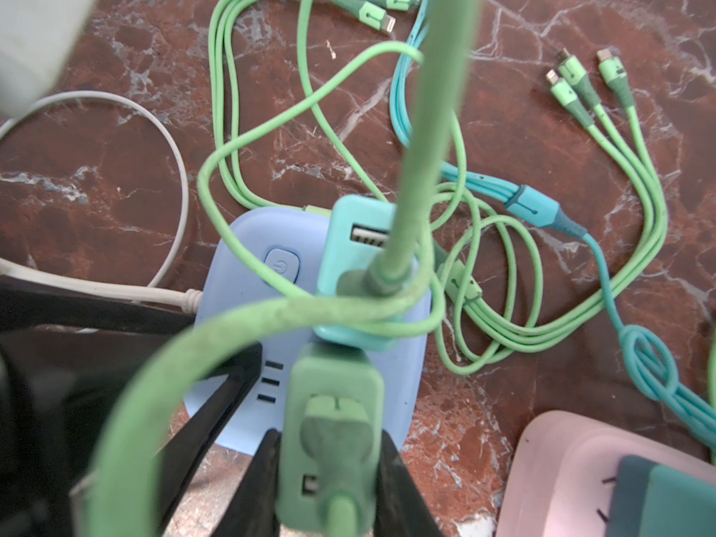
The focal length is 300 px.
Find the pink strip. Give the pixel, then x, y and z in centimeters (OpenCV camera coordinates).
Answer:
[564, 470], at (8.6, 8.0, 14.0)

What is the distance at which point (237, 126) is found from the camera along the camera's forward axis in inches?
6.45

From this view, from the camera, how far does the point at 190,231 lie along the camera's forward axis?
0.499ft

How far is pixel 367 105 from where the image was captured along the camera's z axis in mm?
181

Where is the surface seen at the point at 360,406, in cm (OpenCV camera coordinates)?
(0.0, 3.3, 7.7)

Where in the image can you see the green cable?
[337,514]

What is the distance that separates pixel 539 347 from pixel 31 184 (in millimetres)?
280

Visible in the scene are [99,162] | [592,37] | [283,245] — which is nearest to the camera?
[283,245]

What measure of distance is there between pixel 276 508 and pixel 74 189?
17.6 centimetres

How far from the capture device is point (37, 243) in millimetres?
137

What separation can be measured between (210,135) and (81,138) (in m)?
0.069

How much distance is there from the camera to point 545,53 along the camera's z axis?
8.20 inches

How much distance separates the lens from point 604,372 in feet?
0.604

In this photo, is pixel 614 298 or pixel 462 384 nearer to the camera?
pixel 462 384

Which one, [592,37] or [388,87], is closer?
[388,87]

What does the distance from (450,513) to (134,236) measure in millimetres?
209

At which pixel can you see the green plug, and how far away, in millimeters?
(331,418), 72 millimeters

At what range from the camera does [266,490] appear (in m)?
0.067

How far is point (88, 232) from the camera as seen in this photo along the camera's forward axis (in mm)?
142

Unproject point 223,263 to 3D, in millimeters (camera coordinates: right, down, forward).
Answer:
(-58, -2, 123)
